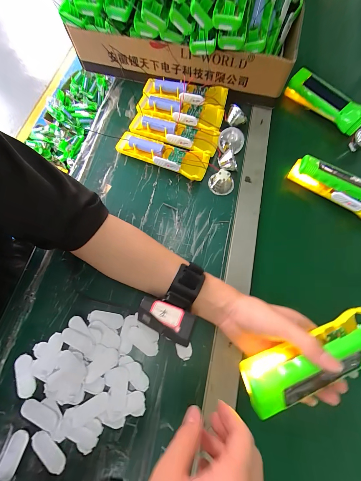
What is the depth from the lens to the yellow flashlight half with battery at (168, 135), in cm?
37.0
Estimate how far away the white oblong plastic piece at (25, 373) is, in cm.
26.3
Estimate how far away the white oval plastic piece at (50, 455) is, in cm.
24.0
